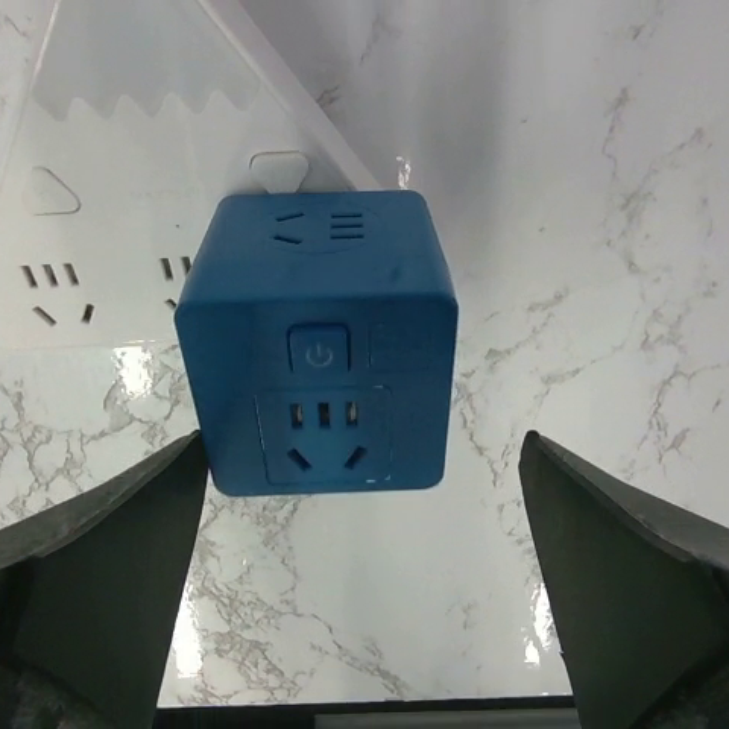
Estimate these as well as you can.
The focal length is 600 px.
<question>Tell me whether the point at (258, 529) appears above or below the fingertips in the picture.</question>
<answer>In the picture, the point at (258, 529) is below the fingertips.</answer>
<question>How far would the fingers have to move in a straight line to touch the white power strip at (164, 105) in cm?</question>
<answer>The white power strip is 10.3 centimetres away.</answer>
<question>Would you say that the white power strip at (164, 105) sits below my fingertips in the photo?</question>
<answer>No.</answer>
